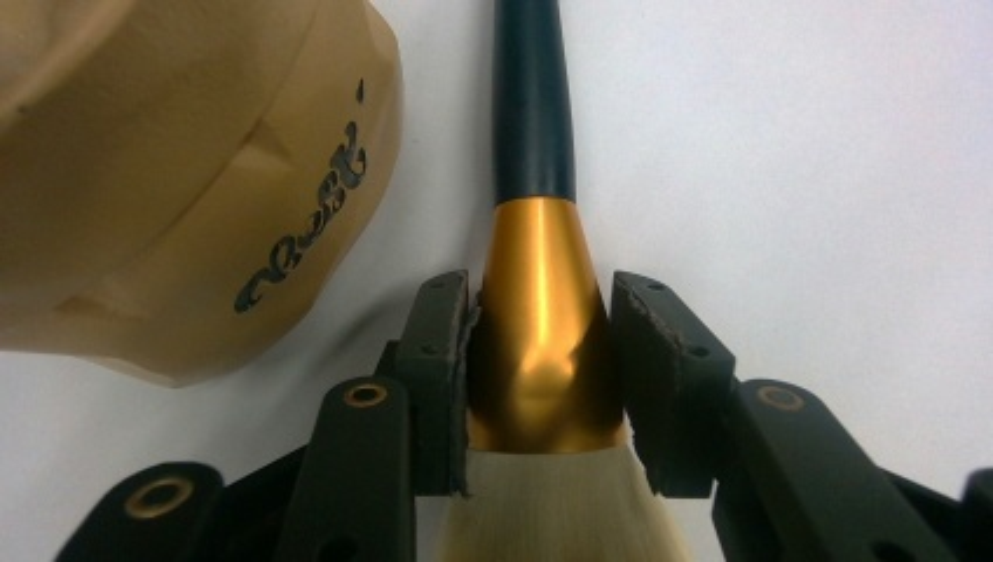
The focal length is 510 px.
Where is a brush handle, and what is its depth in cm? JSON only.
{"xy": [532, 120], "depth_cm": 9.0}
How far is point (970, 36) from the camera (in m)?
0.127
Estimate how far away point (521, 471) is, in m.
0.077
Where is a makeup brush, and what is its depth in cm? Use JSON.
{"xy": [560, 504], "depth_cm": 7.4}
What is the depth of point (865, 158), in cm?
12.2
